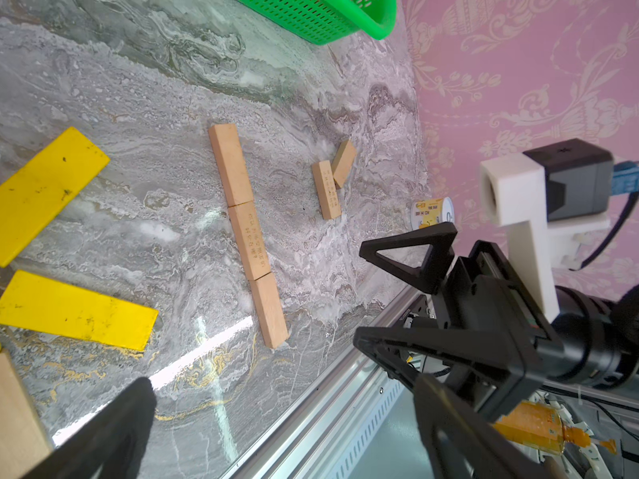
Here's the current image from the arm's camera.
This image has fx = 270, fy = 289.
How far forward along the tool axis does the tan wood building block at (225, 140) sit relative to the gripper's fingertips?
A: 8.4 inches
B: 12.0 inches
A: 8.4 inches
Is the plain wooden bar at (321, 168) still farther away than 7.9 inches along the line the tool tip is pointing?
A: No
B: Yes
B: Yes
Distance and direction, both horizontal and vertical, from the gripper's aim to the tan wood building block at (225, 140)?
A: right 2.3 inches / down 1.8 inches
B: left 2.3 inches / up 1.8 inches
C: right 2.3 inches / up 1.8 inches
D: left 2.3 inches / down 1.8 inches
B: left 2.3 inches / up 1.8 inches
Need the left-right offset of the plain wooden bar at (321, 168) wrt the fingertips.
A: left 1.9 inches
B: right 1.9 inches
B: right 1.9 inches
